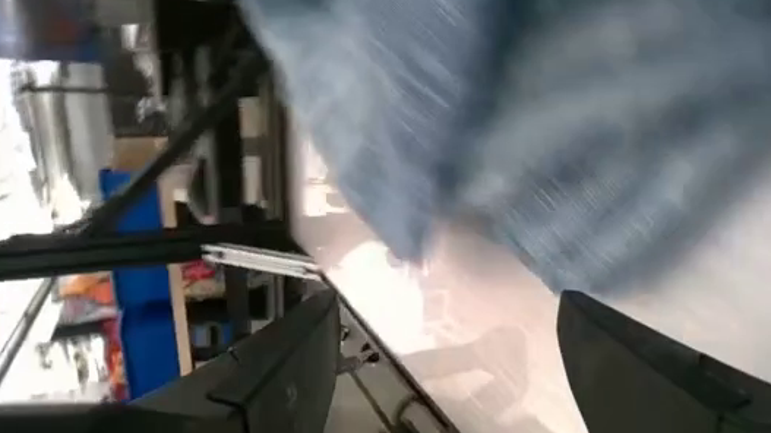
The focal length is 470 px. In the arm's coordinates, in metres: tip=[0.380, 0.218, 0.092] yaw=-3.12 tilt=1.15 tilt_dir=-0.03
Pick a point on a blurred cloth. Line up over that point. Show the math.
Blurred cloth: at (577, 113)
Spot straight below the gripper: (706, 256)
Offset right in the picture ≈ -0.050 m
Offset up in the picture ≈ 0.040 m
Picture right, in the arm's axes = (cos(yaw), sin(yaw)) = (cos(-3.12), sin(-3.12)) = (-1.000, -0.022)
Picture up, in the arm's axes = (-sin(yaw), cos(yaw)) = (0.022, -1.000)
Move = offset right × picture right + offset up × picture up = -0.050 × (-1.000, -0.022) + 0.040 × (0.022, -1.000) = (0.051, -0.039) m
Target = tip + move = (0.380, 0.218) + (0.051, -0.039) = (0.431, 0.179) m
Length of the move = √(0.051² + (-0.039)²) = 0.064 m
Lined up to begin with (within 0.02 m)? 0.064 ≥ 0.02, so no
